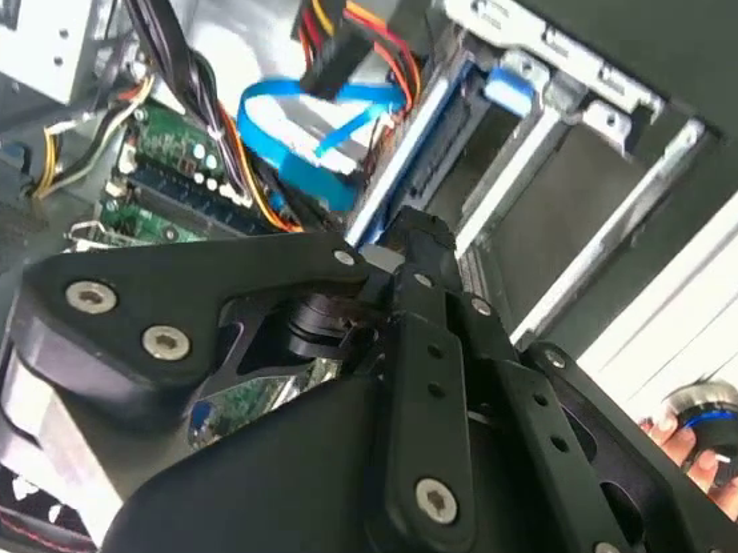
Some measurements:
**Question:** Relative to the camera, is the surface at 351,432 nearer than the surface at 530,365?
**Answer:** Yes

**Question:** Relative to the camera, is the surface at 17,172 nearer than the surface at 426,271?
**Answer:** No

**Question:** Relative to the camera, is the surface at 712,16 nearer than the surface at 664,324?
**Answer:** Yes

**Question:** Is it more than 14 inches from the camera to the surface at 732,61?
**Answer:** No

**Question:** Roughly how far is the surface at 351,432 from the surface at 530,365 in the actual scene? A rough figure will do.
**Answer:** About 2 inches

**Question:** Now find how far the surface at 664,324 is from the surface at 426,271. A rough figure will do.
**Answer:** About 14 inches

